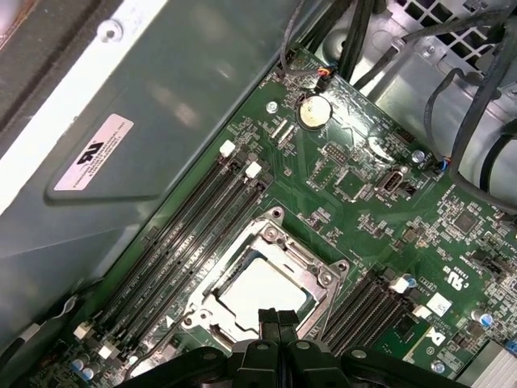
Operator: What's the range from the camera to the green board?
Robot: 21.0 centimetres.
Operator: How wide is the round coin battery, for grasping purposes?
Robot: 2.0 centimetres.
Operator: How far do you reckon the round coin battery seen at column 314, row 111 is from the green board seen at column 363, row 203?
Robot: 6.8 centimetres.
